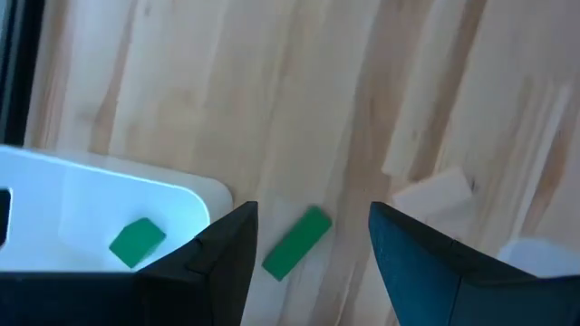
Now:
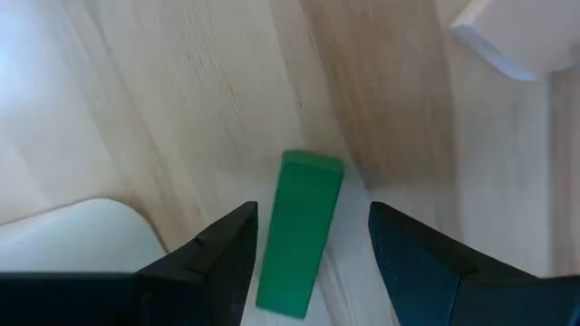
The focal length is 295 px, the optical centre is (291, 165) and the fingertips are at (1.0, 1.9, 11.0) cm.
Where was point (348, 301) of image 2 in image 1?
[299, 286]
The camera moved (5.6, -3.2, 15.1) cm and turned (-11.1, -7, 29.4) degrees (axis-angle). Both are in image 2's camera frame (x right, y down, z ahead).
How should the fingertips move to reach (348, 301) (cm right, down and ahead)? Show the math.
In image 1: (299, 286)
Lens distortion: small
Without the rotation = (299, 286) rotated by (11.1, 7, -29.4) degrees = (375, 200)
Disparity in y = 200 - 301 = -101 px
Pixels from centre = 200 - 165 = 35 px
Depth = (focal length * move down - pixels from centre * move ahead) / disparity = (295 * (-3.2) - 35 * 15.1) / (-101) = (-944 - 528.5) / (-101) = -1472.5 / (-101) = 14.6 cm
Right of the camera = (x - centre x) * depth / focal length = (348 - 291) * 14.6 / 295 = 2.8 cm
Down from the camera = (y - centre y) * depth / focal length = (301 - 165) * 14.6 / 295 = 6.7 cm
Offset = (right, down, depth) - fingertips = (2.8, 6.7, 14.6) - (1.0, 1.9, 11.0) = (1.8, 4.8, 3.6) cm
Between the fingers? no
